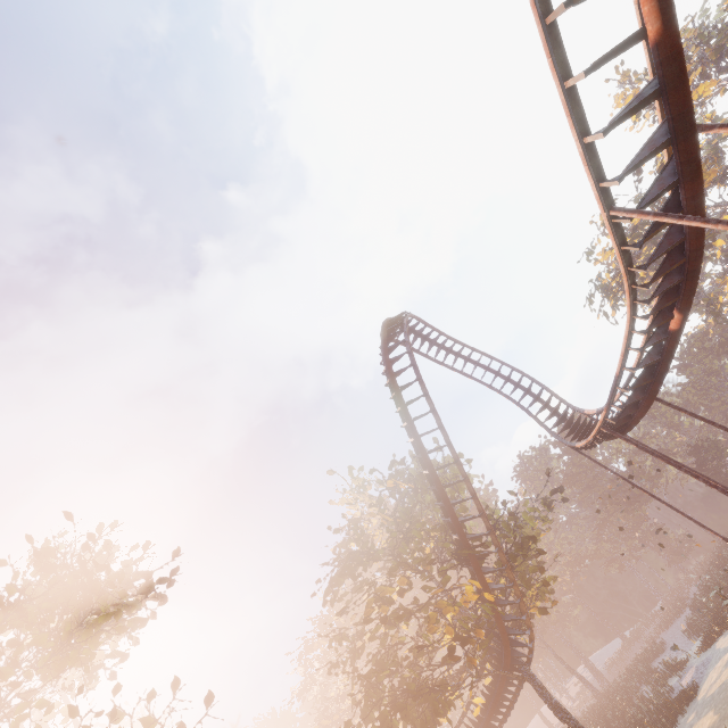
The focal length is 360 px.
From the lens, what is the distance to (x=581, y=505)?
72.3m

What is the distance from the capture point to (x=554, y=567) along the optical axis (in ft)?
207

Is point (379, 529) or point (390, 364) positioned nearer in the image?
point (390, 364)

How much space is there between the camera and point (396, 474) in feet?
77.3

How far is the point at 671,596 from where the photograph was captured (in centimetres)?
6712

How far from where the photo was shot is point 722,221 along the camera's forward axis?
6.15 metres

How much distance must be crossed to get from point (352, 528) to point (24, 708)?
15.3m

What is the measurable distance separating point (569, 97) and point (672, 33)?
56.6 inches

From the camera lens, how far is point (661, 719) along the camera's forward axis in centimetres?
2431

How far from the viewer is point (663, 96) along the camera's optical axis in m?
6.06

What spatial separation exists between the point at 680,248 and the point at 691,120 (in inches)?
148

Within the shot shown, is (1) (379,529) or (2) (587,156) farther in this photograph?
(1) (379,529)

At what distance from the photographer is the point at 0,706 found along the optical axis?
32.9 feet

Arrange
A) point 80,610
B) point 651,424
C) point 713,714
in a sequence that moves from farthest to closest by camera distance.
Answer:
point 651,424, point 713,714, point 80,610

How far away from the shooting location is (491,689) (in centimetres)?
2186

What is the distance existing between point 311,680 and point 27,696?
47066 millimetres

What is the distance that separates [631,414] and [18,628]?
69.7ft

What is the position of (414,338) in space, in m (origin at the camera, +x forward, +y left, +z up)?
(27.06, -3.76, 1.90)

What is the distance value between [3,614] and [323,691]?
55.5 metres

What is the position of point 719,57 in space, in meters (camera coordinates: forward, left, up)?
(39.59, -38.67, 33.35)

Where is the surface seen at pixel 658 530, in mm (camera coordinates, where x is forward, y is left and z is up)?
(25812, -20852, -11817)

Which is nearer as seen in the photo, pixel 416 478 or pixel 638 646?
pixel 416 478

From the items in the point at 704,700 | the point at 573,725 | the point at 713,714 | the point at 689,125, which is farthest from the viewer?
the point at 704,700
